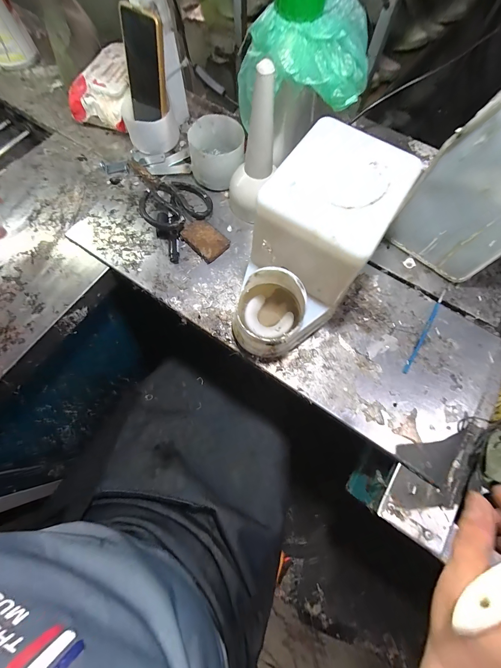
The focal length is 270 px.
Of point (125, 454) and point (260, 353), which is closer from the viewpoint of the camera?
point (260, 353)

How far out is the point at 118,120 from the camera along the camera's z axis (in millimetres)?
495

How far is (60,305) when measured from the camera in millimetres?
401

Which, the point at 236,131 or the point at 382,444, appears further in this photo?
the point at 236,131

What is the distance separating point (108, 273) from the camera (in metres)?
0.431

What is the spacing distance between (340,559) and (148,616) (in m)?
0.856

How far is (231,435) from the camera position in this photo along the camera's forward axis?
0.525 metres

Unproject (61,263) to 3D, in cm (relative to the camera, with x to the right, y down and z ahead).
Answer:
(-30.1, -11.3, 42.3)

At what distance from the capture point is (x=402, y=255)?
17.12 inches

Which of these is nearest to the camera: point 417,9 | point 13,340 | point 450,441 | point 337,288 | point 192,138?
point 337,288

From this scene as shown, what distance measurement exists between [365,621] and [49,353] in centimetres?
115.7

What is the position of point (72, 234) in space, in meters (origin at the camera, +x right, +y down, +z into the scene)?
(-0.293, -0.163, 0.438)

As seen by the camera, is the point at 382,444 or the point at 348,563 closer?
the point at 382,444

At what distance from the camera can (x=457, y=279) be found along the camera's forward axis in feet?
1.345

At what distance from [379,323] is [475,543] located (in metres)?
0.265

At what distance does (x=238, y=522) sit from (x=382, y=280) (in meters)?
0.430

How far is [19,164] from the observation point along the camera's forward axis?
0.517 m

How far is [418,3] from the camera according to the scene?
768mm

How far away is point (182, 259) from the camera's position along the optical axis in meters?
0.419

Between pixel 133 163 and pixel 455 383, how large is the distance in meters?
0.632

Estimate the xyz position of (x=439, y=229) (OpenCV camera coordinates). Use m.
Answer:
(0.273, -0.151, 0.385)

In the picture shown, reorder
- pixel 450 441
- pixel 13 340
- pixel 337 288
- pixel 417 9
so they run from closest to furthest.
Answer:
1. pixel 337 288
2. pixel 450 441
3. pixel 13 340
4. pixel 417 9

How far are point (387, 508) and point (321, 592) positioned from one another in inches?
31.61
